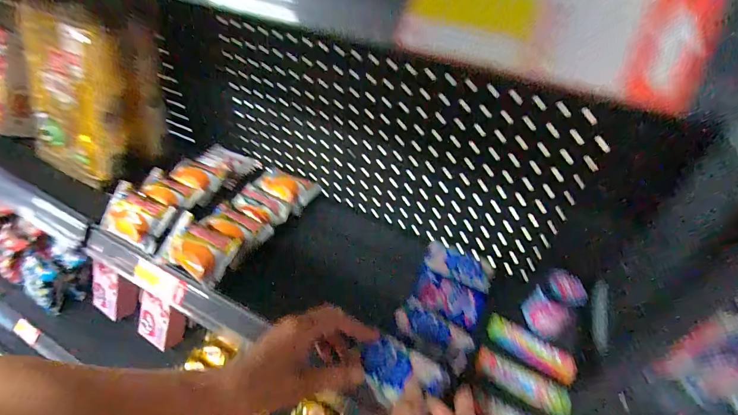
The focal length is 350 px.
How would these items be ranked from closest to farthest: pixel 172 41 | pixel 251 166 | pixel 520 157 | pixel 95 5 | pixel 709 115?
pixel 709 115 → pixel 520 157 → pixel 95 5 → pixel 172 41 → pixel 251 166

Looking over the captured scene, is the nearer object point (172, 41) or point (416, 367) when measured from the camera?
point (416, 367)

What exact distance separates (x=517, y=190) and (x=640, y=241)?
154 mm

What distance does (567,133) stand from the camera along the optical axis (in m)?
0.384

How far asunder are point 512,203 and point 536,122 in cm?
12.2

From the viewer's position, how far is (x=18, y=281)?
1.086 metres

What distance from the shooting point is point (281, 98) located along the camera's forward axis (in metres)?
0.575

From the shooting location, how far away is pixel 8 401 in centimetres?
27.9

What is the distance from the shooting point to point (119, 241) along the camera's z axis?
0.529 metres

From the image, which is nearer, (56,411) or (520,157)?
(56,411)

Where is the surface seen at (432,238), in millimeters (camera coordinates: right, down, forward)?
(104, 51, 584)

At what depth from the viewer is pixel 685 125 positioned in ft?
1.131

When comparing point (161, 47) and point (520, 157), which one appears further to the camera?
point (161, 47)

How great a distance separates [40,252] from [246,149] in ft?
2.779

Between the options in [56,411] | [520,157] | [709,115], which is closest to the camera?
[56,411]

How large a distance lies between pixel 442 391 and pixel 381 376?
2.30 inches

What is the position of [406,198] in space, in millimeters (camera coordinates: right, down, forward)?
(60, -14, 570)

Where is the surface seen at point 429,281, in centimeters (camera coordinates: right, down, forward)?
(8.6, 10.5, 50.5)

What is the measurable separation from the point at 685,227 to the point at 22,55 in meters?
0.978

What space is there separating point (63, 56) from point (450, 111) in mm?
555

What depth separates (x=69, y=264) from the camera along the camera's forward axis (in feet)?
3.458

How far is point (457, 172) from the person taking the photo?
49.2 centimetres

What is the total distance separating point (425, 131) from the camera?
0.485m
